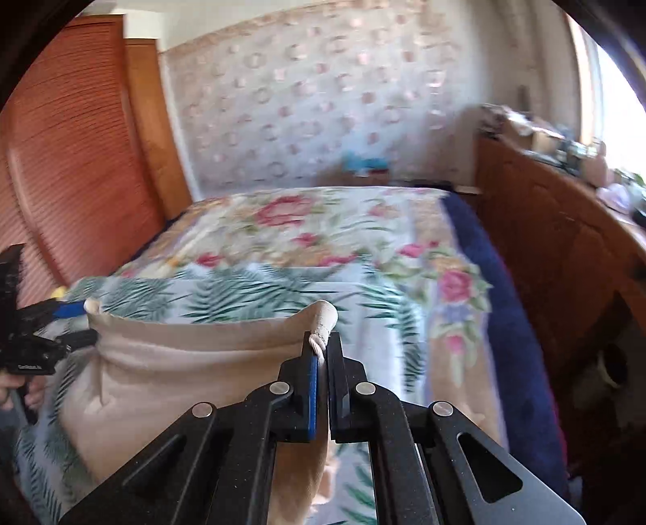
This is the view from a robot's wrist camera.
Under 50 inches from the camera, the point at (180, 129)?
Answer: no
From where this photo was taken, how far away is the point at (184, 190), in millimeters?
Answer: 1974
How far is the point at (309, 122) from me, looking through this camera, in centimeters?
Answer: 162.9
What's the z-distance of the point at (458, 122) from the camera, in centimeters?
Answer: 139.1
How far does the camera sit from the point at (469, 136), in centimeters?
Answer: 143.2
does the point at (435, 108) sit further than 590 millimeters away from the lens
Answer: yes
